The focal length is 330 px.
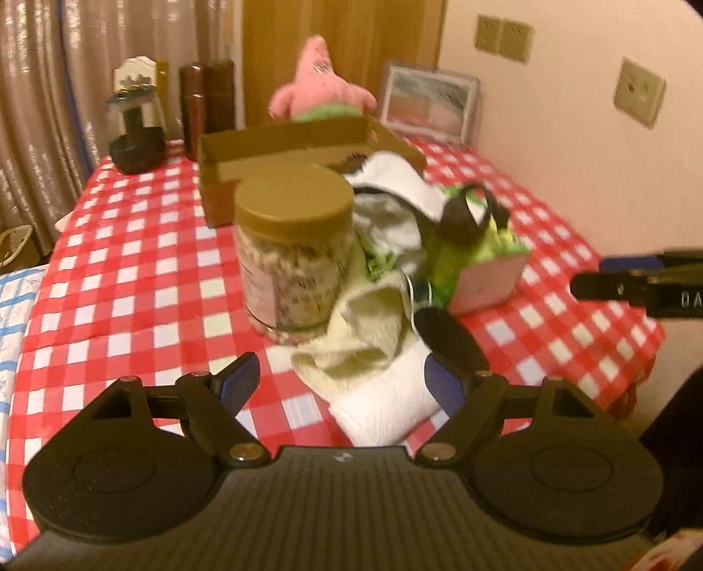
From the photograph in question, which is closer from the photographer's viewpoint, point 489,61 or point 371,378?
point 371,378

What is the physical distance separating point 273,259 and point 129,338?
0.609 ft

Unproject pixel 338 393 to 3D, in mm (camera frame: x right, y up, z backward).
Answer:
(-4, -96, -261)

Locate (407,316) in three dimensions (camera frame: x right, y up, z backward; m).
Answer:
(0.057, -0.034, -0.285)

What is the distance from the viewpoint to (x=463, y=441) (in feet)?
0.205

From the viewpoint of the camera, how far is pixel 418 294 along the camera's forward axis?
315mm

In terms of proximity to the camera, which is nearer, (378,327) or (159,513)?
(159,513)

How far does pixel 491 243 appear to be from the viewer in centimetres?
28.3

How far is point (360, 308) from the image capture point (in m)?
0.250

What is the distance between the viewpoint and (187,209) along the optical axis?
439mm

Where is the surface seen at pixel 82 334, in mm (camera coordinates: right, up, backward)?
(-280, -61, -267)

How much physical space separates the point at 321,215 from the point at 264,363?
0.143m

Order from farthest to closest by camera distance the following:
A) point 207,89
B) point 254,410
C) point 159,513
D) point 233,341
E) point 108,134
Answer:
1. point 108,134
2. point 207,89
3. point 233,341
4. point 254,410
5. point 159,513

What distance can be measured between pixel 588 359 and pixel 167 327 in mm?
456

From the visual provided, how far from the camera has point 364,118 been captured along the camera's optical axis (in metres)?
0.600

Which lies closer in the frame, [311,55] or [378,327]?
[378,327]

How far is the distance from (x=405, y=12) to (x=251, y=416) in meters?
0.864

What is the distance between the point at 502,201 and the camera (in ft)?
1.691

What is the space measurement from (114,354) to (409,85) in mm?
722

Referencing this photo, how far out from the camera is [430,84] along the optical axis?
0.611 meters

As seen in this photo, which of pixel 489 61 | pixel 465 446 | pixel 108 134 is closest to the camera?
pixel 465 446

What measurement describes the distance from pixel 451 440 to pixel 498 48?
2.477ft

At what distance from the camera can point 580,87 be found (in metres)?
0.378
